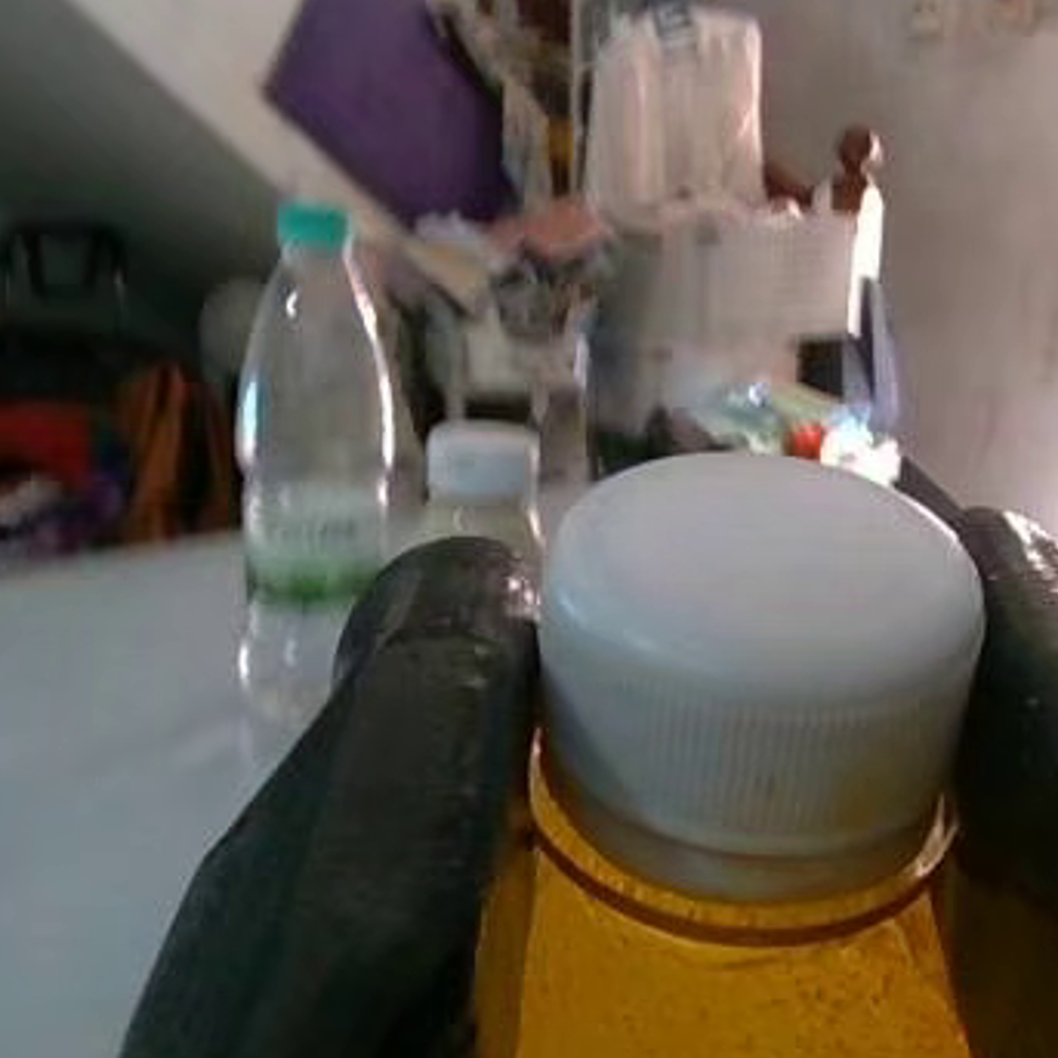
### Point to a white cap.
757,658

